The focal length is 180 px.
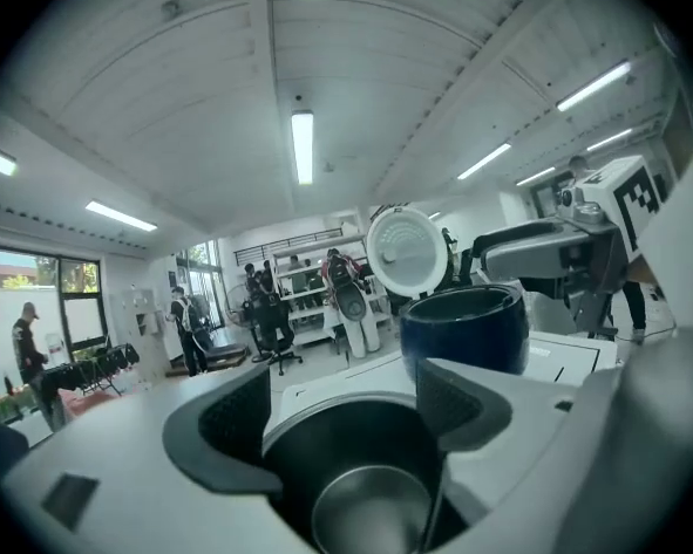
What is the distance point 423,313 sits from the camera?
426 mm

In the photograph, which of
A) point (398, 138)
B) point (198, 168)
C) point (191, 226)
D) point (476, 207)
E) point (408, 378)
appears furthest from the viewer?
point (476, 207)

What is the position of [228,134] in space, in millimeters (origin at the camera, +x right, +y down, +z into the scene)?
(-1255, -1526, 1358)

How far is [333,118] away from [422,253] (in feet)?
6.96

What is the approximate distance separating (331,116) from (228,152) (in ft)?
4.20

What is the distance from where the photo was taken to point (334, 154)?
2314 millimetres

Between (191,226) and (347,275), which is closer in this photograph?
(347,275)

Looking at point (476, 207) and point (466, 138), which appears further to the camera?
point (476, 207)

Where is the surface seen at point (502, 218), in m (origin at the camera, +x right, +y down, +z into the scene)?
(4.316, -1.634, 3.834)

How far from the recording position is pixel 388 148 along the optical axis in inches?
94.65

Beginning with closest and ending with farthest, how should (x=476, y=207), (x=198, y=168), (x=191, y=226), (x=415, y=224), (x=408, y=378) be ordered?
(x=408, y=378) < (x=415, y=224) < (x=198, y=168) < (x=191, y=226) < (x=476, y=207)

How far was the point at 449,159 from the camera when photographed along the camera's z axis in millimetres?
2874

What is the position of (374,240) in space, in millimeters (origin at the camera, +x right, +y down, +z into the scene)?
(79, -102, 486)

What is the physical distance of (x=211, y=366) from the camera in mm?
2675

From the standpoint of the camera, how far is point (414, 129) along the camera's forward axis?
6.605ft

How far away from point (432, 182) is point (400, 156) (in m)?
1.63

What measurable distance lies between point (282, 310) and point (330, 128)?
2517mm

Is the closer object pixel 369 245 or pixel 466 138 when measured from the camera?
pixel 369 245

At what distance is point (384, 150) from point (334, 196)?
1.55 meters

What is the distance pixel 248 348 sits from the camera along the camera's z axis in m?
3.37

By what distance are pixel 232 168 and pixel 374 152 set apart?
2.11 meters

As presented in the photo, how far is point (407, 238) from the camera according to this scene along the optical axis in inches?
20.41

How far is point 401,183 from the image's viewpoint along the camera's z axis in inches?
144.64
